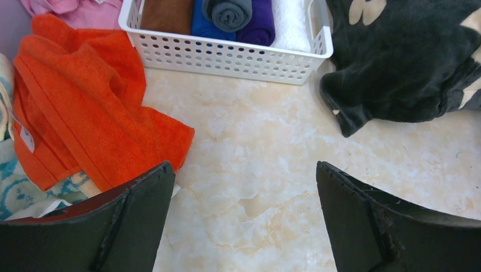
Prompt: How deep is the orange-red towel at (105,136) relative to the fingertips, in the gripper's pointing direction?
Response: Approximately 9.5cm

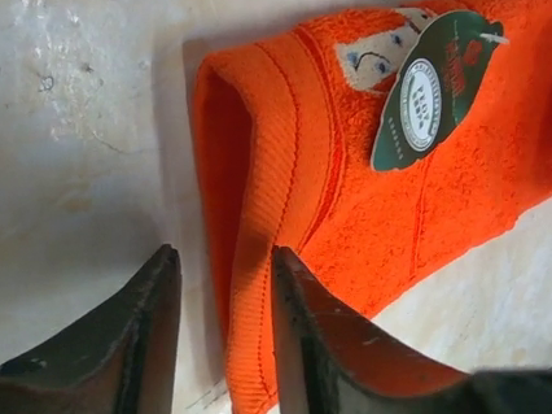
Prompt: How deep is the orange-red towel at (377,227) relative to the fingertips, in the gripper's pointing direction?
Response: Approximately 3.8cm

